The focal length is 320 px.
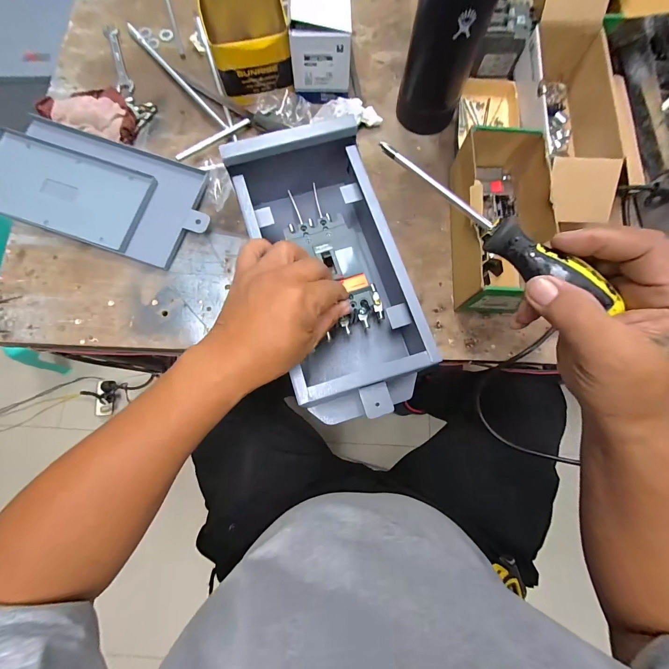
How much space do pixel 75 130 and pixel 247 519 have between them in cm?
62.6

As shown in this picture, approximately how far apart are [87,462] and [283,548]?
0.199 meters

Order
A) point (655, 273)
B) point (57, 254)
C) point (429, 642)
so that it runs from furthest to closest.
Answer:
1. point (57, 254)
2. point (429, 642)
3. point (655, 273)

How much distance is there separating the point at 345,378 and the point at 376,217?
0.602 ft

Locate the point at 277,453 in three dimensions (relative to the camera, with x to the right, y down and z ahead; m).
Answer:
(-0.092, 0.190, 0.513)

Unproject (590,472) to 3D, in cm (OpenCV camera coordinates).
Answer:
(21.6, 11.6, 27.0)

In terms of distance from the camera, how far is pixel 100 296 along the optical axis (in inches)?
17.27

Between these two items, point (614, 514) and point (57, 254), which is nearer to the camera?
point (614, 514)

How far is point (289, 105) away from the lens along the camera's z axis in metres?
0.506

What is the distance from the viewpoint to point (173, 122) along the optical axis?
20.03 inches

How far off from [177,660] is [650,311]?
15.19 inches

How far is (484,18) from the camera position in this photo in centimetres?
37.6

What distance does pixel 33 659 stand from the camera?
0.184 m

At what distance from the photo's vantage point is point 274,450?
20.16 inches

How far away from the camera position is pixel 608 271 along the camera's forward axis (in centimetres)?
21.6

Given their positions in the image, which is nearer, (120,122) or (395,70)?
(120,122)

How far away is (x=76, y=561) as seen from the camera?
22.0 cm

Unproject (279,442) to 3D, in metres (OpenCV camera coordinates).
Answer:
(-0.090, 0.175, 0.519)

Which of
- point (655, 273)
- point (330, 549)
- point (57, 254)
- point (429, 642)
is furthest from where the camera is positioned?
point (57, 254)

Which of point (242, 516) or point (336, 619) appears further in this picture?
point (242, 516)

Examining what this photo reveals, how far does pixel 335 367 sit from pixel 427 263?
0.201m

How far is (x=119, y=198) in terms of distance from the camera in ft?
1.535

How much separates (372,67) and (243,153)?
1.129ft
